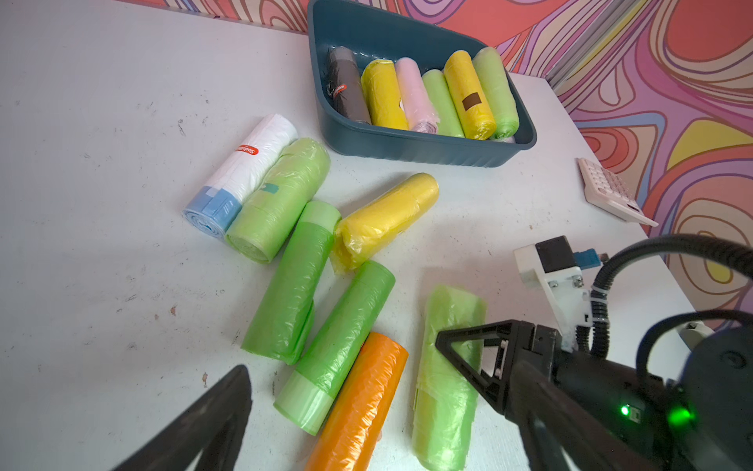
<question>how much to nudge the hand left or right for the pale green roll at (260, 229)
Tell me briefly.</question>
<answer>About 4.2 inches to the left, I think.</answer>
<question>How far must I translate sideways so my jaws align with the pink roll at (422, 115)? Tell me briefly.</question>
<answer>Around 2.5 inches to the right.</answer>
<question>Gripper-to-labelled yellow roll at (380, 85) alignment offset, please. Tell me briefly.</question>
<answer>Roughly 0.2 inches to the right and 3.6 inches up.</answer>
<question>Teleop check: in the wrist view, should I jog up or down to line up with the pink roll at (422, 115), and how far? Tell me briefly.</question>
<answer>Should be 2.2 inches up.</answer>
